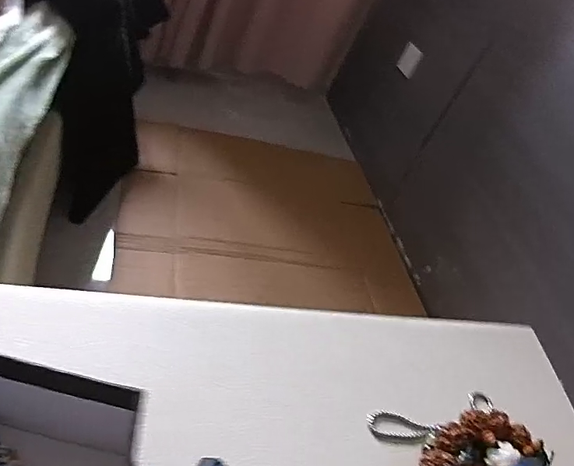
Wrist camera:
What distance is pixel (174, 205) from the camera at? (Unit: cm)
105.5 centimetres
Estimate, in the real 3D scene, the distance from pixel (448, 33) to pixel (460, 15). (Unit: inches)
2.4 inches
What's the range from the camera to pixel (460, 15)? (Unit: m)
1.108 metres
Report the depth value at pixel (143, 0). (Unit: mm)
1006 millimetres
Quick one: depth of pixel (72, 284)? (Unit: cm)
81.0 centimetres
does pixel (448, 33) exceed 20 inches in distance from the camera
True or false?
true
